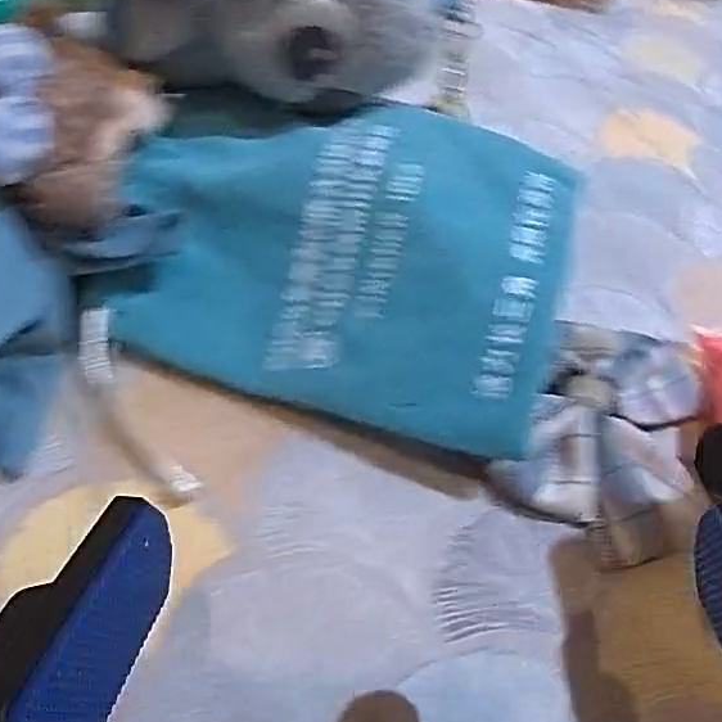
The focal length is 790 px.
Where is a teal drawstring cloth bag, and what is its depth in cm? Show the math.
Location: (369, 267)
Endpoints: (294, 404), (380, 103)
Size in pixels = sqrt((380 - 294)^2 + (404 - 103)^2) = 313 px
Actual size: about 8.5 cm
Depth = focal length * actual size / size in pixels = 790 * 8.5 / 313 = 21.5 cm
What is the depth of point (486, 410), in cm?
18.6
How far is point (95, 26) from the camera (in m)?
0.19
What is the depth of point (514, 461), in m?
0.19
